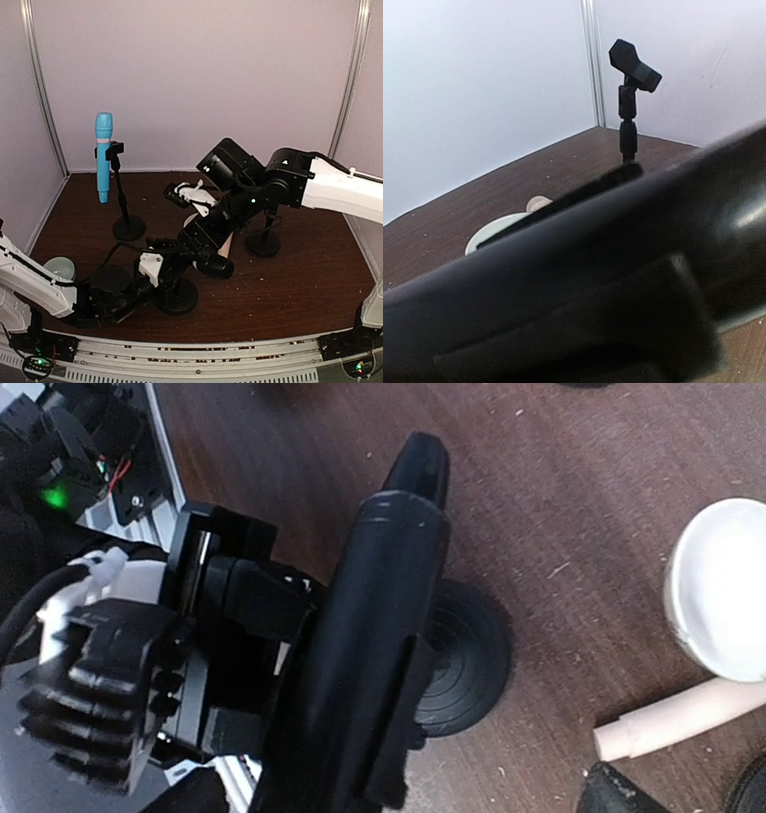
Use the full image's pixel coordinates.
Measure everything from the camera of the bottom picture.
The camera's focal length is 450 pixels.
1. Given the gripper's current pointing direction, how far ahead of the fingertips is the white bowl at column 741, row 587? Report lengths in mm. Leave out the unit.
166
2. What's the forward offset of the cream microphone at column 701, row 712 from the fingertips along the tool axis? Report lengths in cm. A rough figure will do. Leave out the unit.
12
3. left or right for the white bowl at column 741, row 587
right
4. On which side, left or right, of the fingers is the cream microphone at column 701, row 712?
right
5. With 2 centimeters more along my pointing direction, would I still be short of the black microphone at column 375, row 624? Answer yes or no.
Yes
